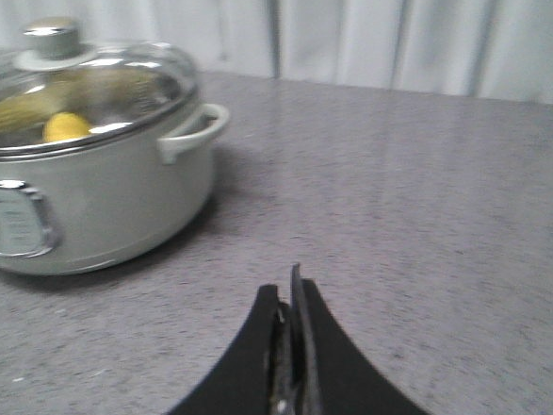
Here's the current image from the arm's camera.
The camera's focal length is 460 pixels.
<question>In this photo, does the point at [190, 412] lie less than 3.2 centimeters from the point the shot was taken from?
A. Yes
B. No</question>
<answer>B</answer>
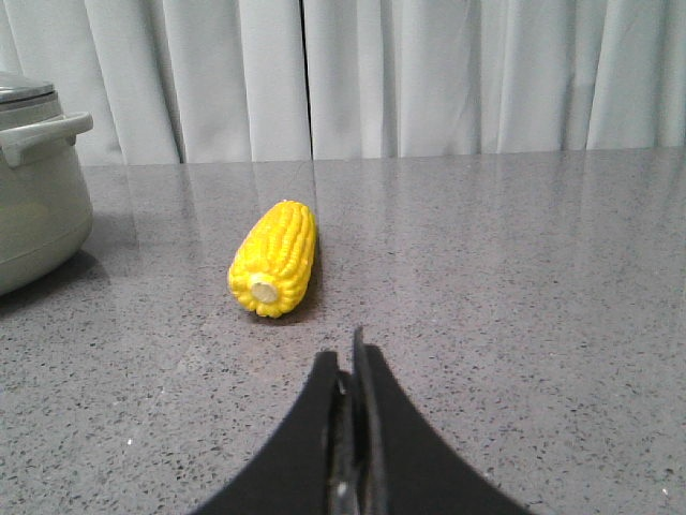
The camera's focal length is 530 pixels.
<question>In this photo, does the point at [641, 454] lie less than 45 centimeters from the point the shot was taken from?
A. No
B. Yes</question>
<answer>B</answer>
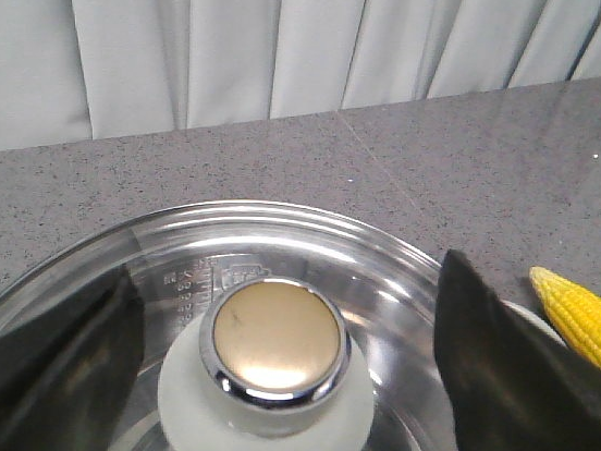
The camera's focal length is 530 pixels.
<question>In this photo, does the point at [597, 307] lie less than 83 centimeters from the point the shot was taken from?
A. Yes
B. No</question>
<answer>A</answer>
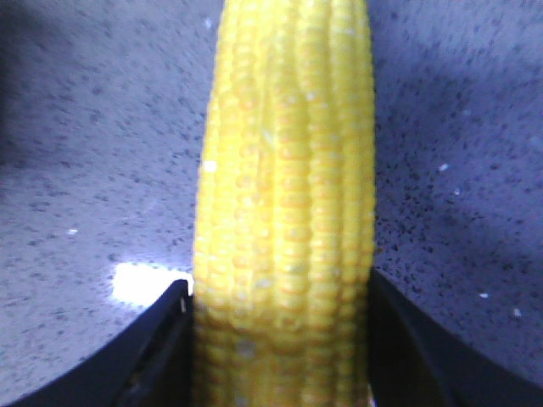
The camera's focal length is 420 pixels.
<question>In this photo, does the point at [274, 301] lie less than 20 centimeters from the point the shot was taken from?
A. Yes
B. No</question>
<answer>A</answer>
